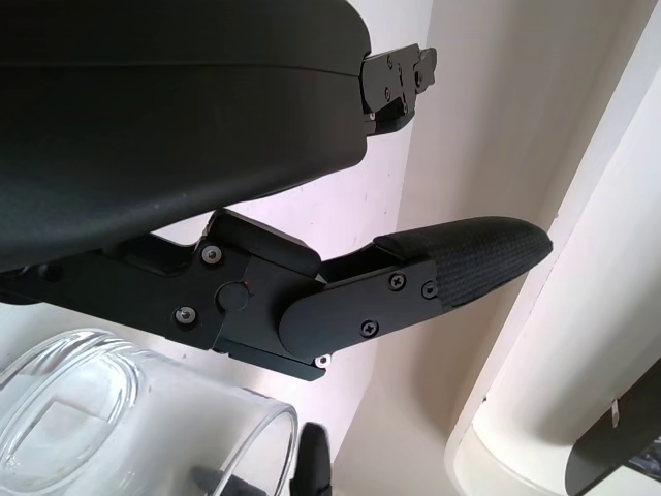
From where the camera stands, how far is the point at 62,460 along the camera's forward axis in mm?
163

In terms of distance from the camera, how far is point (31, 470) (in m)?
0.159

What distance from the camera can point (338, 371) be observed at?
69.3 cm

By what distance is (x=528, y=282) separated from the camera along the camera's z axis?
23.92 inches

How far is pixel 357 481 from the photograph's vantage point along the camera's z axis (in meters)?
1.251

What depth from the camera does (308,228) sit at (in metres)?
0.405

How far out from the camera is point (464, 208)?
70.3cm

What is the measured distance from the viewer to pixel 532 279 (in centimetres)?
60.1
